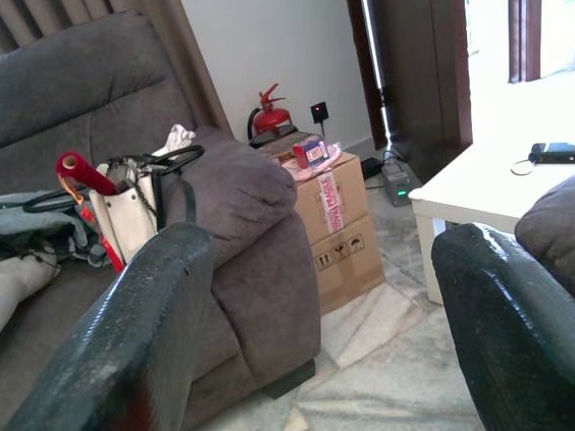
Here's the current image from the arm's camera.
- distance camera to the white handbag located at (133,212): 854 mm
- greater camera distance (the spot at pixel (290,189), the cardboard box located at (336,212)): the cardboard box located at (336,212)
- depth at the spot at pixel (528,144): 1024 mm
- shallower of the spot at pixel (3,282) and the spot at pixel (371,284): the spot at pixel (3,282)
